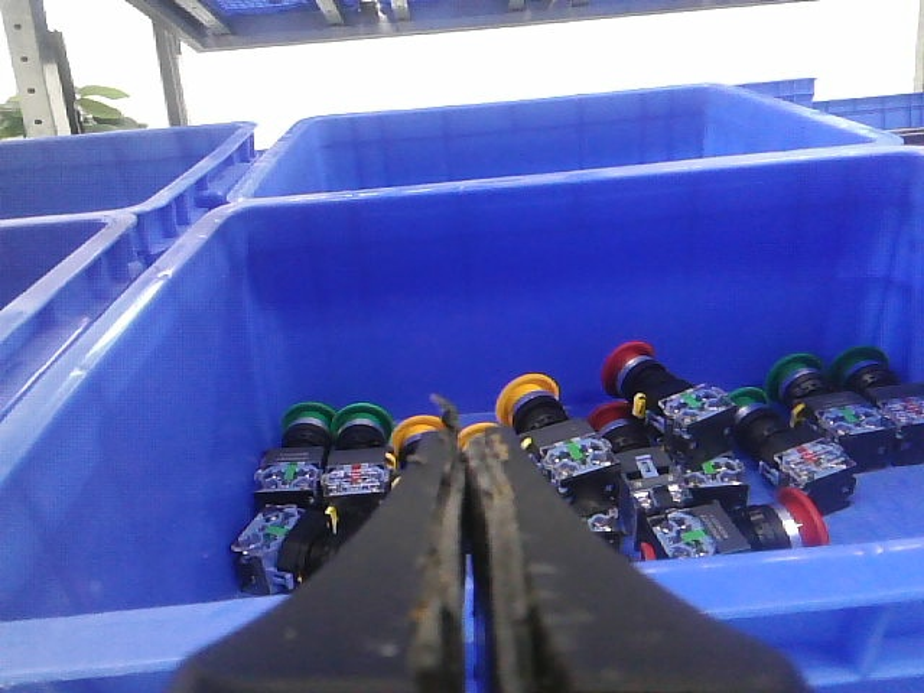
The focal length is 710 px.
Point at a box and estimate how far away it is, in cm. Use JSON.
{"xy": [646, 129], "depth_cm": 72.5}
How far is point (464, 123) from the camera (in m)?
0.71
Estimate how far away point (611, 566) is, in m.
0.08
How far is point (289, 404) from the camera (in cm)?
45.5
